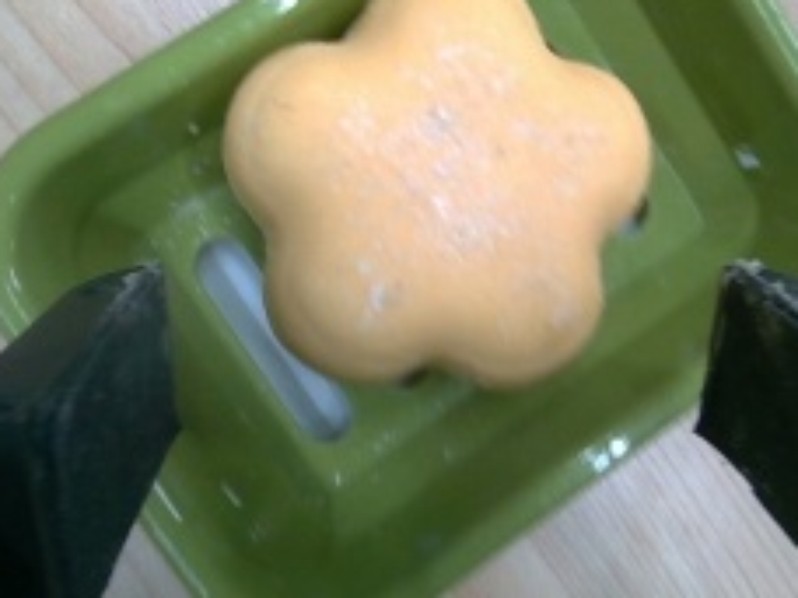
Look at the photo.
1. Looking at the orange flower-shaped soap, how wide is it?
1) 5.7 centimeters 2) 10.3 centimeters
1
2. How far into the scene is the orange flower-shaped soap, counting from the camera?
1) 10.3 centimeters 2) 2.2 centimeters 3) 22.0 centimeters 4) 4.8 centimeters
1
